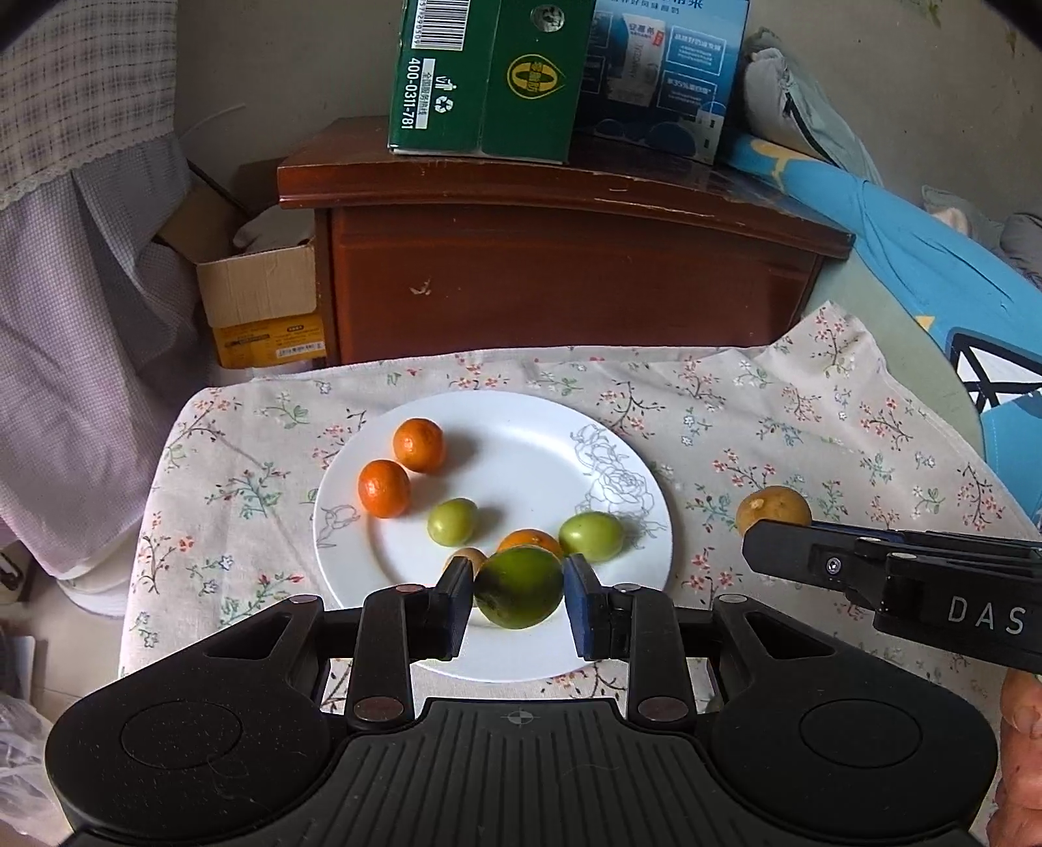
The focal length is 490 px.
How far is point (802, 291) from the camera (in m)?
0.422
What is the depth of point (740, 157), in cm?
49.8
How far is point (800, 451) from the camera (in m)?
0.369
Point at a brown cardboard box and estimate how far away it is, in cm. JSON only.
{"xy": [258, 298], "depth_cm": 41.5}
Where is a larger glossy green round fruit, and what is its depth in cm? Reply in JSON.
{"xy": [519, 586], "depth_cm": 15.1}
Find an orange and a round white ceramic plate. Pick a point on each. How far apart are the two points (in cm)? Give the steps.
Orange: at (381, 481), depth ≈ 25.5 cm
Round white ceramic plate: at (533, 462), depth ≈ 31.9 cm
Difference in the image plane ≈ 8.4 cm
Depth difference = 31.9 - 25.5 = 6.4 cm
Total distance = √(difference in the image plane² + depth difference²) = √(8.4² + 6.4²) = 10.6 cm
